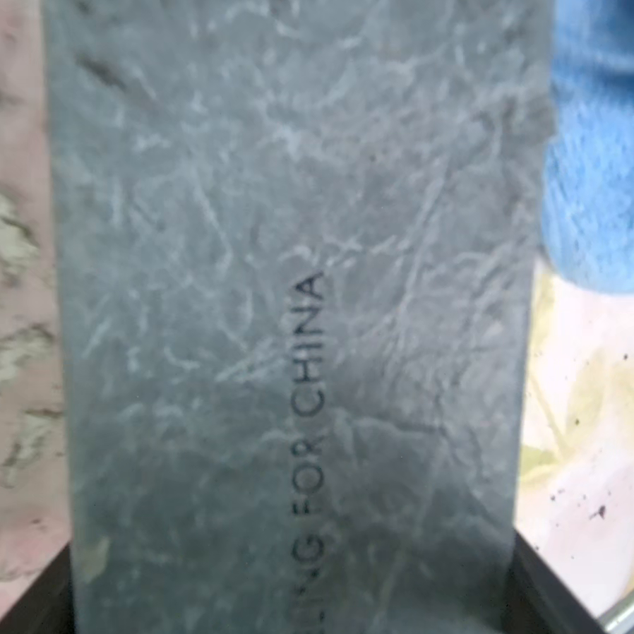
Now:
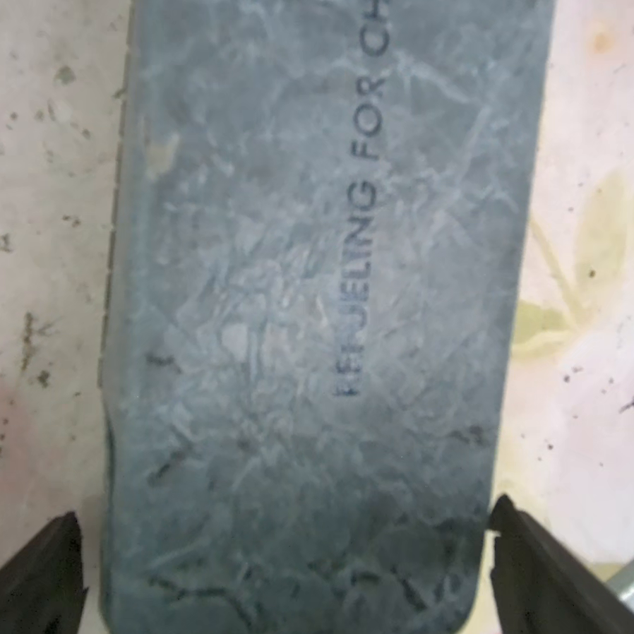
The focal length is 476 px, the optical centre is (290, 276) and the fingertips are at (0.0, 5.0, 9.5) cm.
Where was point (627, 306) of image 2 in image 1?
[600, 443]
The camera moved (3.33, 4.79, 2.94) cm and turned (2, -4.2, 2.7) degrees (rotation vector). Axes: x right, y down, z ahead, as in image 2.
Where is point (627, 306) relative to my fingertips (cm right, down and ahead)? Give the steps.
Match in image 1: (600, 443)
Lens distortion: small, but non-square pixels can throw off triangulation
Estimated depth ≈ 12.8 cm
Right of the camera = (x - centre x) * depth / focal length = (627 - 290) * 12.8 / 476 = 9.1 cm
Down from the camera = (y - centre y) * depth / focal length = (306 - 276) * 12.8 / 476 = 0.8 cm
Offset = (right, down, depth) - fingertips = (9.1, 0.8, 12.8) - (0.0, 5.0, 9.5) = (9.1, -4.2, 3.3) cm
Between the fingers? no
